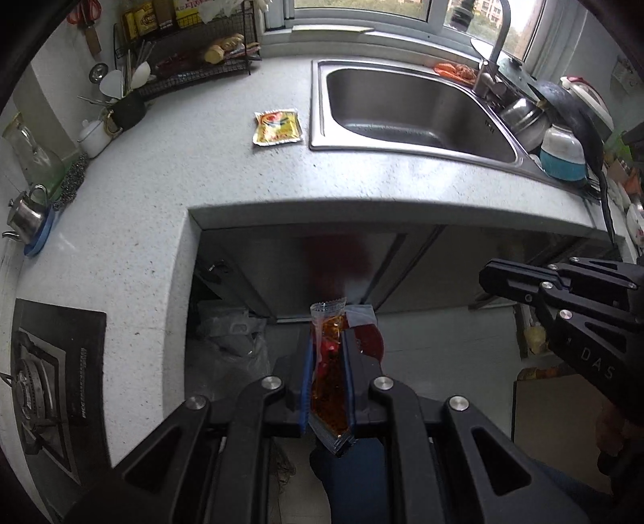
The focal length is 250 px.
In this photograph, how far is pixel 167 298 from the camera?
8.28 inches

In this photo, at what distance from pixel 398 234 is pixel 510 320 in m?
1.05

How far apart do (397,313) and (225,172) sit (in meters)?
0.85

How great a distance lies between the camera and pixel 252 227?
0.30 metres

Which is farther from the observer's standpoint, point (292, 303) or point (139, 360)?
point (292, 303)

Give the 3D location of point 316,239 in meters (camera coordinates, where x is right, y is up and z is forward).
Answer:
(-0.012, 0.046, 0.359)

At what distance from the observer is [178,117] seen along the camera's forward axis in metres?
0.35

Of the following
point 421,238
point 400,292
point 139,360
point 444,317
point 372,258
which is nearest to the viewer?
point 139,360

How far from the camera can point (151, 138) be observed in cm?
32.2

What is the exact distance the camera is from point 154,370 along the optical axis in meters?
0.18

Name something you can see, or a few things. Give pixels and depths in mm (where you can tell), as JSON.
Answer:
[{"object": "steel sink", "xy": [419, 109], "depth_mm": 534}, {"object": "yellow sachet", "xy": [278, 127], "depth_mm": 309}, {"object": "speckled counter", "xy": [161, 181], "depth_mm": 273}, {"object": "gas hob", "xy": [44, 387]}]

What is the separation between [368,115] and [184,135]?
0.47m

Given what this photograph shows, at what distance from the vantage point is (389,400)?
0.220 feet

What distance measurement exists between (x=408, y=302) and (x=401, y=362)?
26.0 cm

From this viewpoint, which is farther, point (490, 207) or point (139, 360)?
point (490, 207)

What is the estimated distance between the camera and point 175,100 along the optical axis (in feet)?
1.26

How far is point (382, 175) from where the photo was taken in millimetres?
275

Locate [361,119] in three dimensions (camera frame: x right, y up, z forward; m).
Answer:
(0.096, 0.404, 0.567)
